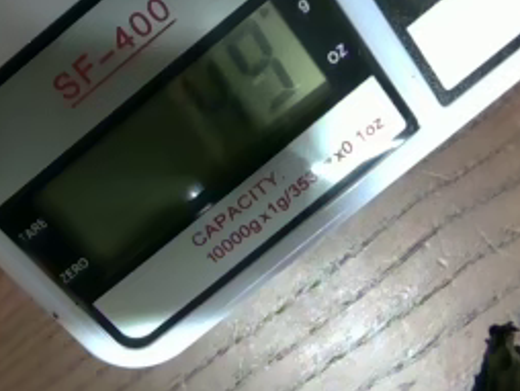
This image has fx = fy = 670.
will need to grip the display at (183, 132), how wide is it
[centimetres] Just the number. 2.2
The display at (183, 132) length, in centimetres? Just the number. 5.1
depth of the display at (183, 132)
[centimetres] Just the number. 11.3
